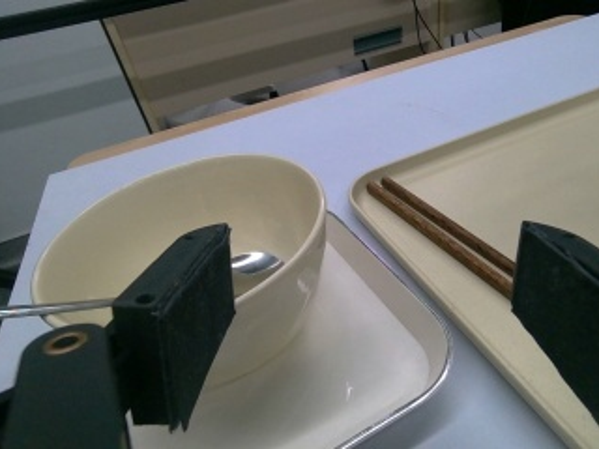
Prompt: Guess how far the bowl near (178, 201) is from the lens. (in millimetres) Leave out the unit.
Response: 226

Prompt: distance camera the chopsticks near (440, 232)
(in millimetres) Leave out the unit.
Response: 229

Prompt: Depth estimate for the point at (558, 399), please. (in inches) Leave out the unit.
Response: 5.8

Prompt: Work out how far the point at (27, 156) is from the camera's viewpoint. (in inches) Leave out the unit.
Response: 51.1

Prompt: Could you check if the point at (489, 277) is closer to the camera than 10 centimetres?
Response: no

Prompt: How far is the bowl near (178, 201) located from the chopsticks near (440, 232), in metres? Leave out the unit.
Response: 0.147

